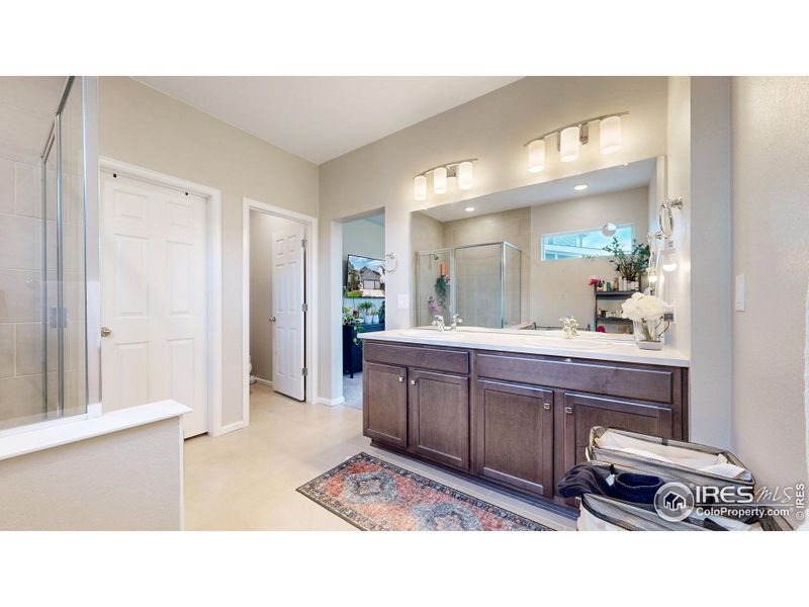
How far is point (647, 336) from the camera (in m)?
1.528
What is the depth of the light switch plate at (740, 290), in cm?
101.3
